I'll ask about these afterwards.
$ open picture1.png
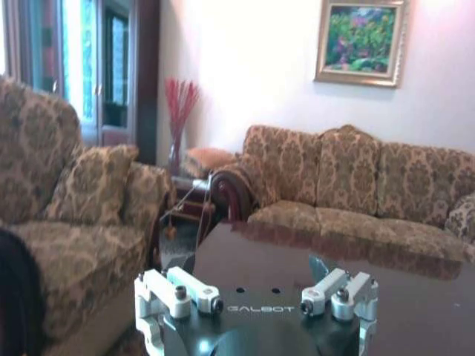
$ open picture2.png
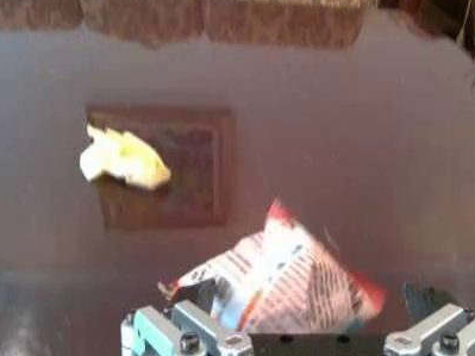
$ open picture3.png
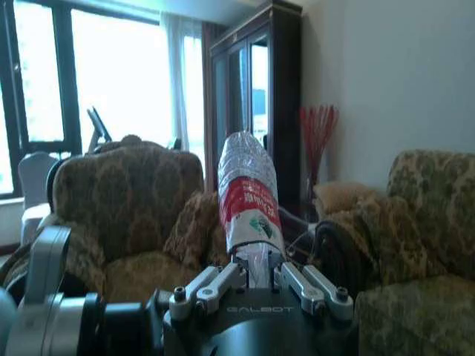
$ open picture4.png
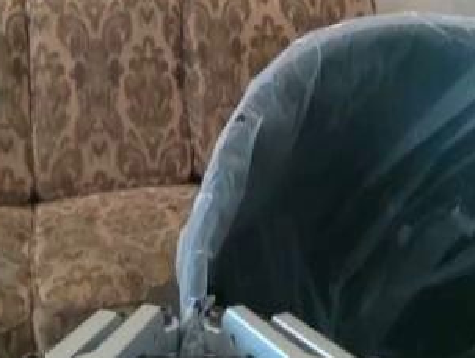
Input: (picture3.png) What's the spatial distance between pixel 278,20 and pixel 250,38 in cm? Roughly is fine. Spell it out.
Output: forty-five centimetres
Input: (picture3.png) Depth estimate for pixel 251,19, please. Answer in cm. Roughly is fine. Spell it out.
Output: two hundred eighty-seven centimetres
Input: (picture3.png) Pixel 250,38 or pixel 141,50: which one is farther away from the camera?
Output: pixel 141,50
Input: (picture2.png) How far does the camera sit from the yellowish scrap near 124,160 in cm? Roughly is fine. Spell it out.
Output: thirty-seven centimetres
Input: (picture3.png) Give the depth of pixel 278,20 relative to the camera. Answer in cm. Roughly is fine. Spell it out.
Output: two hundred fifty-eight centimetres
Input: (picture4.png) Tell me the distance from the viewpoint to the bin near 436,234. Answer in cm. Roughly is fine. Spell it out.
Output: twenty-eight centimetres
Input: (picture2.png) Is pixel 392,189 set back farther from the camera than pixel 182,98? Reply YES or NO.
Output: NO
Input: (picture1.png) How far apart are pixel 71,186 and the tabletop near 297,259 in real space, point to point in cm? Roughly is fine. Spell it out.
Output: one hundred twenty-seven centimetres
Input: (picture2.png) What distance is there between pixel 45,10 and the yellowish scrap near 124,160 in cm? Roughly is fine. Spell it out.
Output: forty-two centimetres
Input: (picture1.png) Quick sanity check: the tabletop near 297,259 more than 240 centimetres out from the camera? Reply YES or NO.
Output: NO
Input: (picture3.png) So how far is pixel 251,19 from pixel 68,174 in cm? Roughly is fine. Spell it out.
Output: two hundred thirty-one centimetres
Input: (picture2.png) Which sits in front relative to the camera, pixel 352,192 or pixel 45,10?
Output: pixel 352,192
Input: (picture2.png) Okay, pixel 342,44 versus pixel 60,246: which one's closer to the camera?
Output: pixel 60,246
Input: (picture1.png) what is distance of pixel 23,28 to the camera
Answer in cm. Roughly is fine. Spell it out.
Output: two hundred eighty-one centimetres
